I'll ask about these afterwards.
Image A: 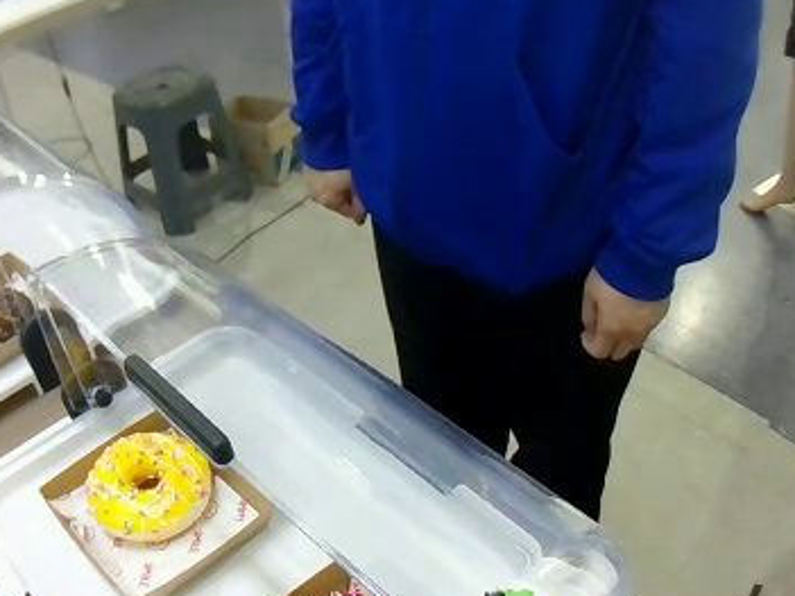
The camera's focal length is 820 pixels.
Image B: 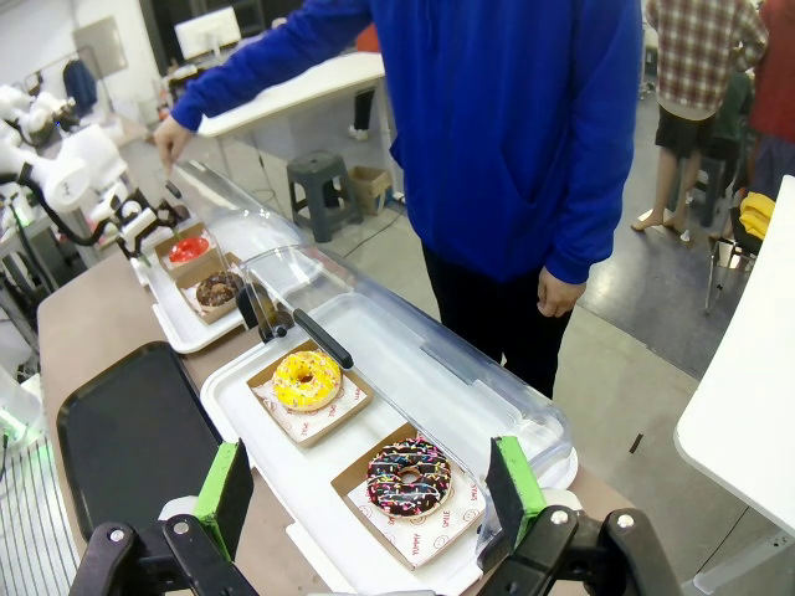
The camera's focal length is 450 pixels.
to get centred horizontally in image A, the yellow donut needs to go right.
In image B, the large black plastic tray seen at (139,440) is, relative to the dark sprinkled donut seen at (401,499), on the left.
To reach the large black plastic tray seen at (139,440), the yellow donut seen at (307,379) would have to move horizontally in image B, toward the left.
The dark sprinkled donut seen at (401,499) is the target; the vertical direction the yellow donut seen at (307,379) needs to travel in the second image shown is down.
